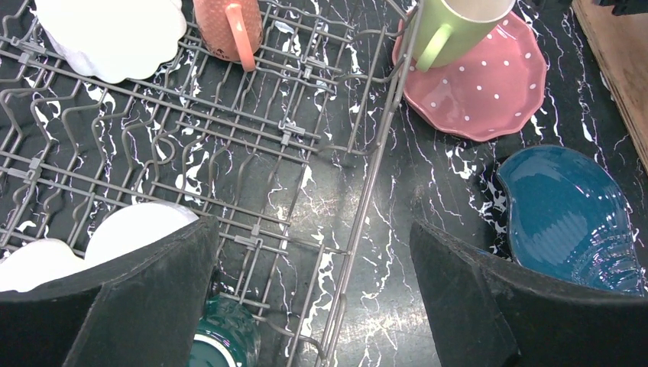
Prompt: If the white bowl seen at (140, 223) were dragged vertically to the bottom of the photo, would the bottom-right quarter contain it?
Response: no

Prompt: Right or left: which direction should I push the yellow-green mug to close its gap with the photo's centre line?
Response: left

